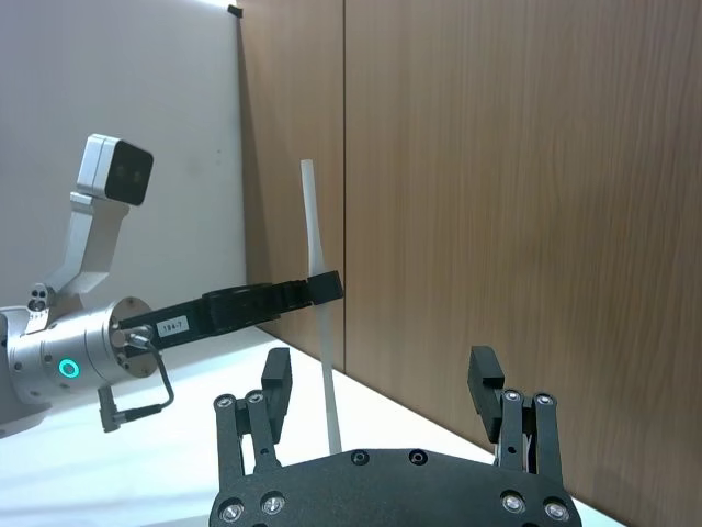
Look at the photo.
> I want the one farther from the camera, the point at (423, 383) or the point at (667, 390).
The point at (423, 383)
> Checking: how far is the point at (415, 234) from the point at (667, 390)? In inches, please.
12.3 in
> Quick check: how far is the point at (669, 113) from the point at (423, 383)? In inches, please.
16.2 in
> Depth of the point at (333, 124) from the viewer? In inches, please.
26.0 in
> How far does the camera sit from the point at (669, 113)? In inches, please.
13.3 in
> Which of these is closer to the viewer: the point at (326, 80) or the point at (415, 234)?
The point at (415, 234)
> How much is the distance from the point at (368, 397) to the point at (333, 124)? In inches, please.
16.5 in
> camera to the point at (368, 397) distance pls
In inches, please.
25.4 in
